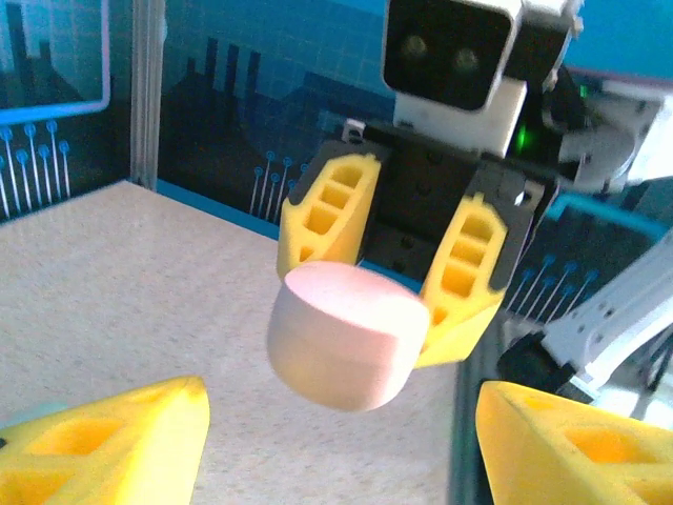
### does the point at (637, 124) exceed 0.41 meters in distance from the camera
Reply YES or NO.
NO

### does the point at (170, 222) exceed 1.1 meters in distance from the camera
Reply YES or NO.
NO

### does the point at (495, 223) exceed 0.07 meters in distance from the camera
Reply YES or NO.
YES

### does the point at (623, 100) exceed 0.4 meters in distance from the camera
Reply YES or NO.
NO

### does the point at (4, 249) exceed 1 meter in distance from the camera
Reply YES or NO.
NO

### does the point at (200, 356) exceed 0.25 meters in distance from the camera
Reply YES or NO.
YES

